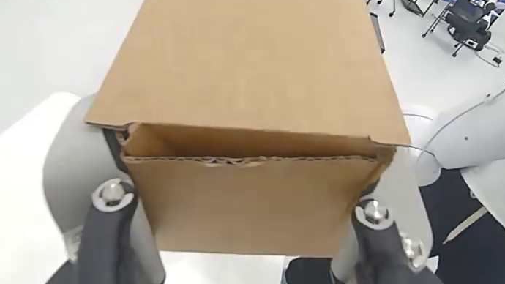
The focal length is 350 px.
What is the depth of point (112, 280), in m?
0.073
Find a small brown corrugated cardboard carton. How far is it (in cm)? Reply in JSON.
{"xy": [252, 105], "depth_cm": 9.6}
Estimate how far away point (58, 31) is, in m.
2.050
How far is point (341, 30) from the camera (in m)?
0.118
